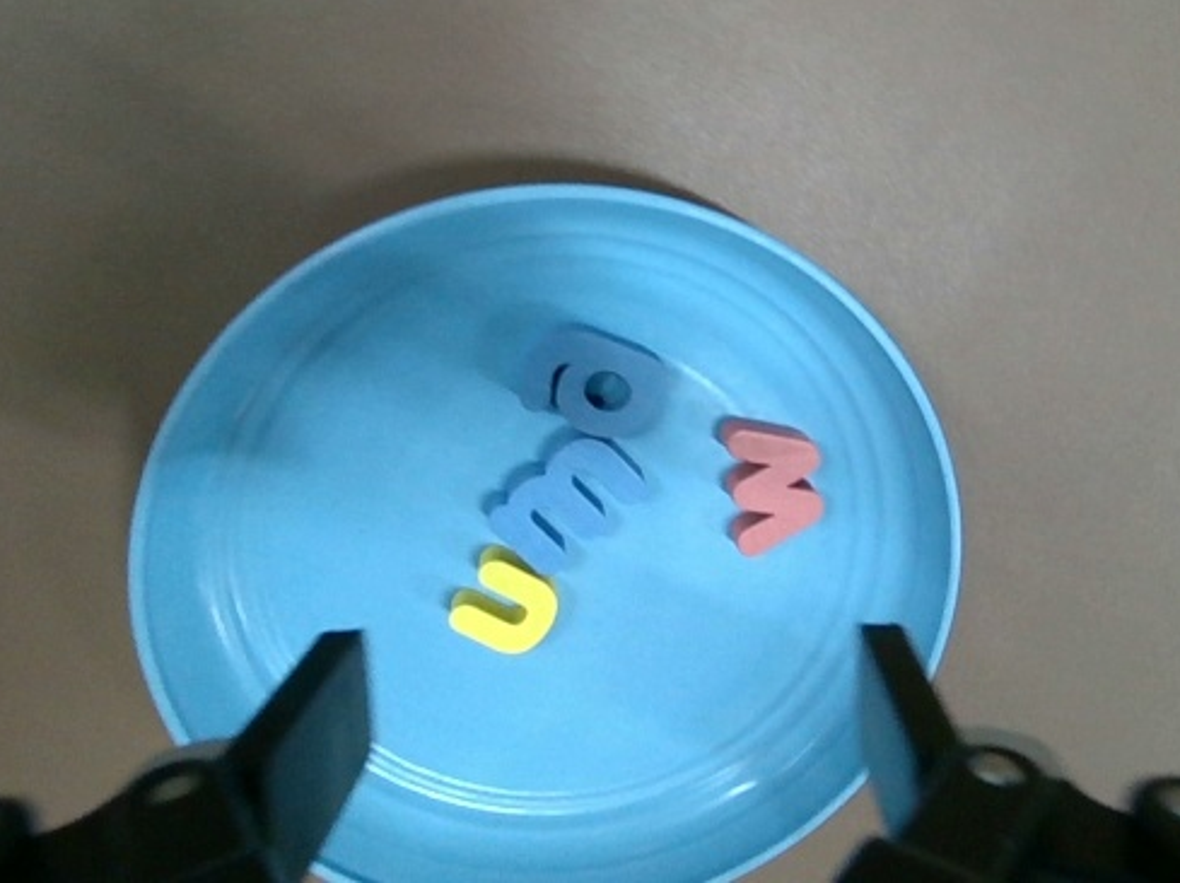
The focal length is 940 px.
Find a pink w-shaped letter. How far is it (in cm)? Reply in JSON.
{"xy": [775, 454], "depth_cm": 23.8}
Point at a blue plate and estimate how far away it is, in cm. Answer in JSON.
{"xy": [674, 737], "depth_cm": 25.7}
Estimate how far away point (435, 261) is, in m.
0.21
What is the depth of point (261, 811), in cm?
11.3
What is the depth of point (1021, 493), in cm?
26.3
